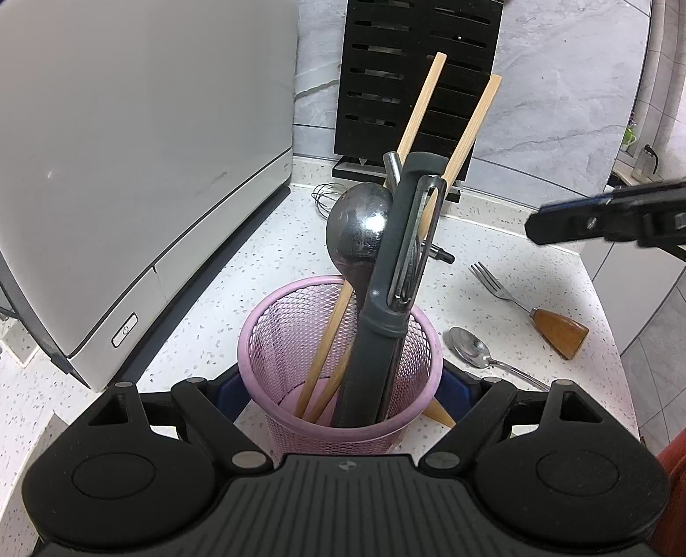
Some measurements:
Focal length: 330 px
Prompt: So how far away from us is the spot at (233, 278) in this picture? Give it in cm.
Response: Depth: 30.0 cm.

Prompt: Locate a wooden handle and estimate the distance from the camera (cm).
Response: (561, 332), 25.5 cm

Prompt: Where in the image do you see a steel spoon, and how far from the camera (in cm)?
Response: (473, 349), 25.1 cm

Prompt: Can you measure the steel ladle seen at (359, 225) to the spot at (423, 318)? Give it in cm.
Response: Close to 5.1 cm.

Prompt: distance camera the spot at (120, 317)
Give it in cm.
Response: Depth: 18.3 cm.

Prompt: Are the camera and the speckled white counter seen at (240, 274) separated by more than 73 cm? Yes or no?
Response: No

